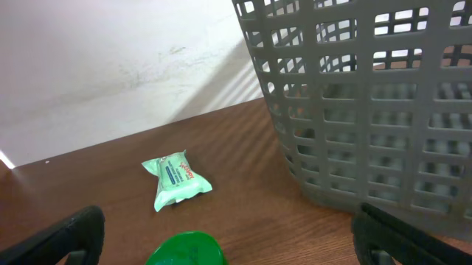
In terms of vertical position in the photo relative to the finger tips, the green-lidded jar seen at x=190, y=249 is further down.
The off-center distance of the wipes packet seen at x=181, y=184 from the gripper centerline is 82 millimetres left.
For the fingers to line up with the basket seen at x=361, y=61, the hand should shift 83 millimetres right.
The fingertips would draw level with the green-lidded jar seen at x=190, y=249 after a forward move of 58 millimetres.
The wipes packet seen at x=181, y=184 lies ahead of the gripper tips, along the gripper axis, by 214 millimetres.
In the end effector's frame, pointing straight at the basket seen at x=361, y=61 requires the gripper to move up.
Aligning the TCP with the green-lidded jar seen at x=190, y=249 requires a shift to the left.
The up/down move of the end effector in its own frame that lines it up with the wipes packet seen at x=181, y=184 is 153 millimetres down.
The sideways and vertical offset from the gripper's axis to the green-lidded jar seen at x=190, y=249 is 36 millimetres left and 94 millimetres down.
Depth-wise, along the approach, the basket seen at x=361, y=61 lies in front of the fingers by 91 millimetres.
